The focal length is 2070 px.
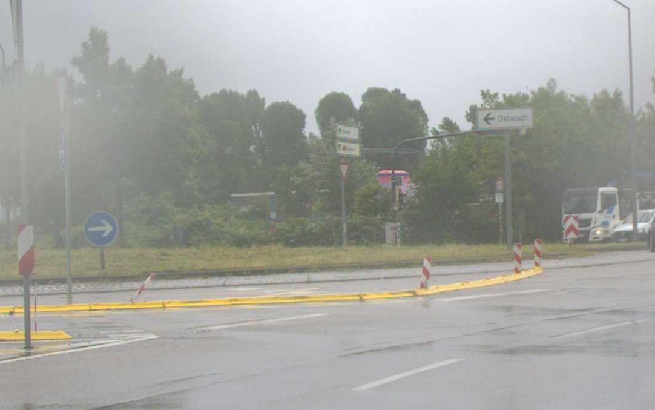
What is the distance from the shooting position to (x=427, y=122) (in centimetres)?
4566

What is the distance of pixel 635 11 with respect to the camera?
1766 inches

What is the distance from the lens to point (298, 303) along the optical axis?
28064 mm

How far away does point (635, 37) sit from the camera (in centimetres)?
4504

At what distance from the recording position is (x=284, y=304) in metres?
28.1

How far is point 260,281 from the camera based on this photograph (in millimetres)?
33209

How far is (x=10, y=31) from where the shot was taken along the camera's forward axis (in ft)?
68.7

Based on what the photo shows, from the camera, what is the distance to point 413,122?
150 feet

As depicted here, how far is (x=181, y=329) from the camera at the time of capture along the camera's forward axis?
23.1m
